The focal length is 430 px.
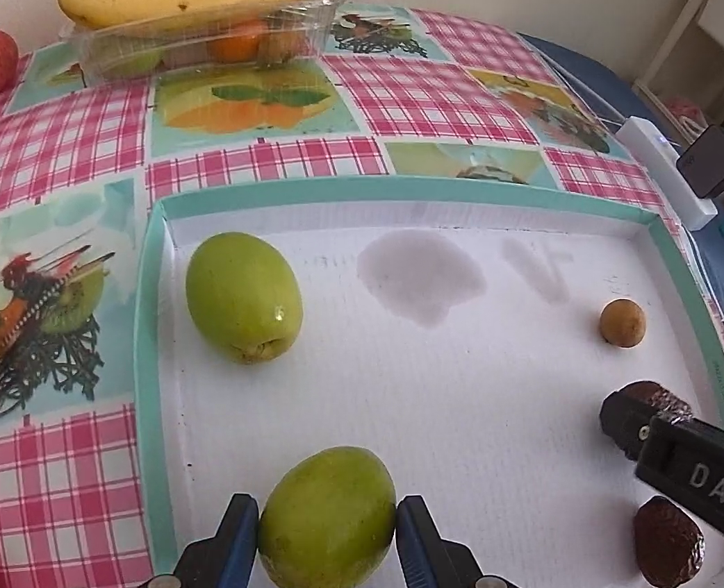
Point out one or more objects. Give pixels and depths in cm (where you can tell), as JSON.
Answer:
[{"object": "white tray", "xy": [454, 405], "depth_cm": 16.1}, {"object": "clear plastic box", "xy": [204, 40]}, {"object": "smooth green fruit", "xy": [327, 524], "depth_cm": 9.3}]

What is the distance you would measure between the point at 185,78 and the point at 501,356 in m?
0.256

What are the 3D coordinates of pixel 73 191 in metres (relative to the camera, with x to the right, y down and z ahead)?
(-0.143, -0.062, 0.179)

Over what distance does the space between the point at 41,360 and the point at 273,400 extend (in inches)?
3.99

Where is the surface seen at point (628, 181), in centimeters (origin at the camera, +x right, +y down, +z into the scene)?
(20.6, -10.0, 28.1)

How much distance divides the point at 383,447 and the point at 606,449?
4.31 inches

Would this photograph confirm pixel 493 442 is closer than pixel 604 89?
Yes

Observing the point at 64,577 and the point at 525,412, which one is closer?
the point at 64,577

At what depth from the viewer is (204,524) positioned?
0.395ft

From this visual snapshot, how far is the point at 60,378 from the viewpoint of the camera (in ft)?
0.447

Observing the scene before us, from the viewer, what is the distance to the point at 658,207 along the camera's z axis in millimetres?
280

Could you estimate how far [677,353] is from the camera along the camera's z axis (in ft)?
0.691

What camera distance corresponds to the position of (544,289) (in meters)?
0.204

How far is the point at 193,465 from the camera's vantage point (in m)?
0.130

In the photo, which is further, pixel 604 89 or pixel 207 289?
pixel 604 89

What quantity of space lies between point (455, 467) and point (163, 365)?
4.51 inches

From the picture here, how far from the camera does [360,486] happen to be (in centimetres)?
10.4

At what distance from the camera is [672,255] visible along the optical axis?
0.727ft
